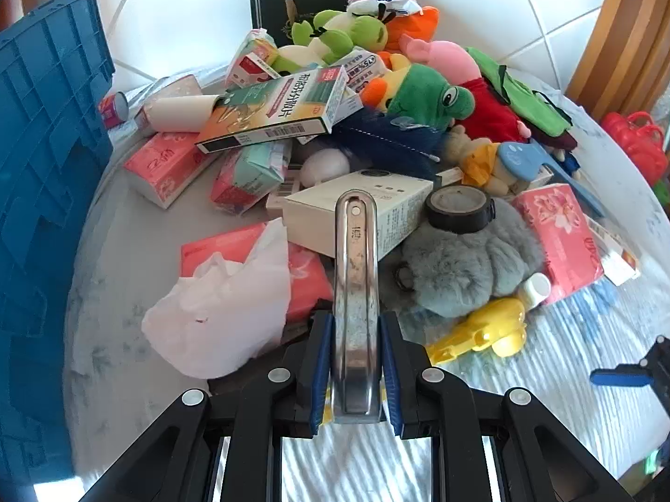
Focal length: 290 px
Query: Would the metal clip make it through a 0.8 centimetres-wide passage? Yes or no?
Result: No
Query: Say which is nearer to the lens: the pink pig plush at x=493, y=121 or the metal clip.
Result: metal clip
